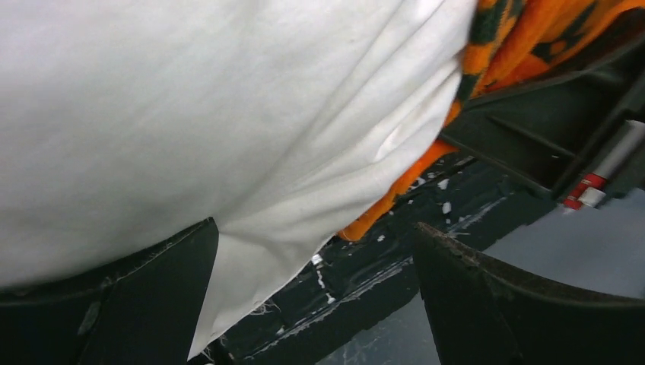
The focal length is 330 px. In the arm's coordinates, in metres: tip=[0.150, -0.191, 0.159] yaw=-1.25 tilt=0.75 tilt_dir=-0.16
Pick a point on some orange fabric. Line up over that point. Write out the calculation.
Orange fabric: at (503, 61)
Where the gripper would land: (245, 170)
Offset right in the picture: about 0.085 m
Offset up in the picture: about 0.073 m
Picture right, in the arm's axes = (cos(yaw), sin(yaw)) = (cos(-1.25), sin(-1.25)) = (0.315, -0.949)
Picture up, in the arm's axes = (-sin(yaw), cos(yaw)) = (0.949, 0.315)
Move = offset right * picture right + offset up * picture up = 0.085 * (0.315, -0.949) + 0.073 * (0.949, 0.315) = (0.096, -0.058) m
Goal = tip + move = (0.150, -0.191) + (0.096, -0.058) = (0.246, -0.249) m
Length of the move = sqrt(0.096^2 + (-0.058)^2) = 0.112 m
Lined up before moving (within 0.02 m)? 0.112 >= 0.02, so no
